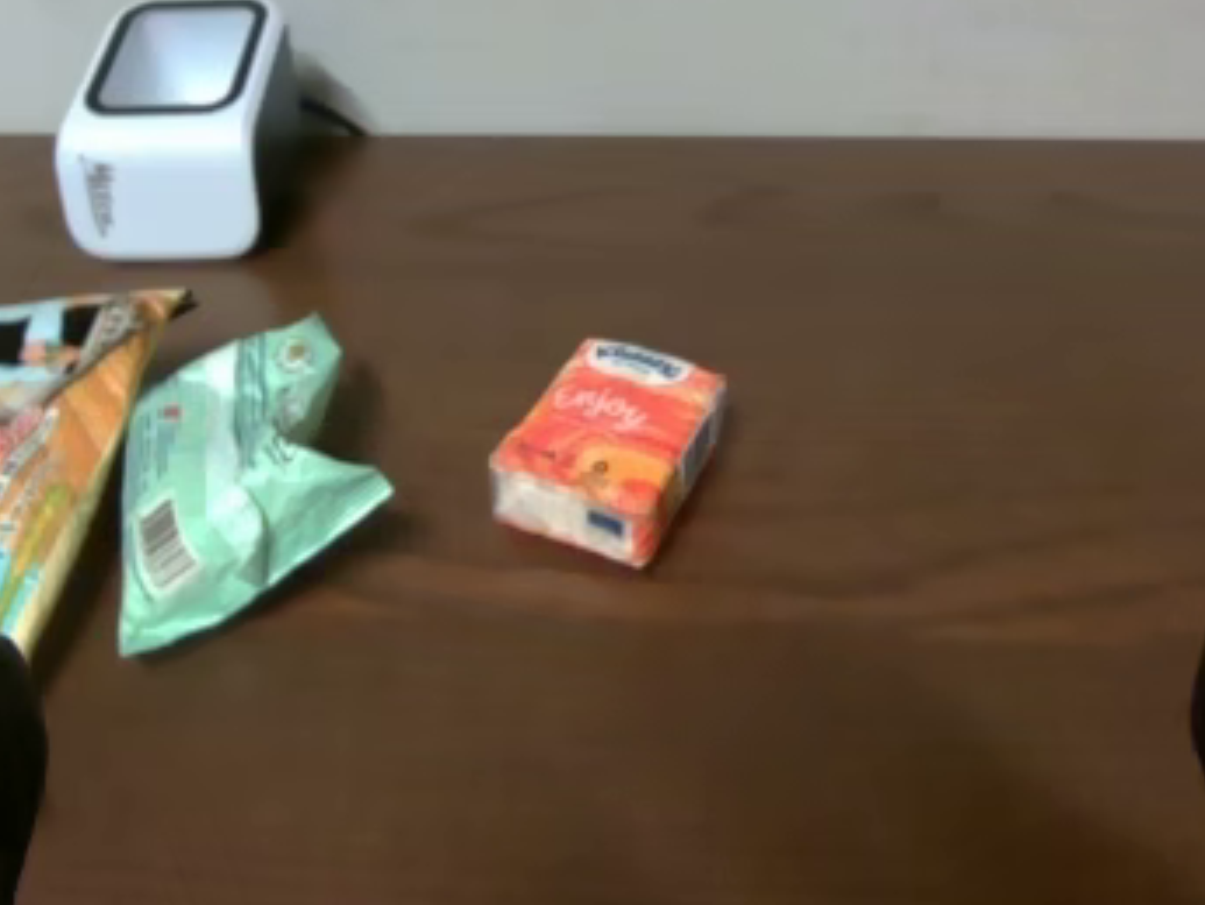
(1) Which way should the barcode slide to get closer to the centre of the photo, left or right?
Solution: right
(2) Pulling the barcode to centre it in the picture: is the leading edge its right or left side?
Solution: right
